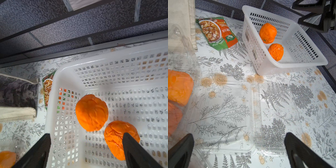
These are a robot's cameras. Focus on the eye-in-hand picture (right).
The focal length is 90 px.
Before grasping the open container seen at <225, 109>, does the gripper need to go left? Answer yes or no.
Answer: yes
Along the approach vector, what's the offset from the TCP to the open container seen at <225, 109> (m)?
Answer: about 0.129 meters
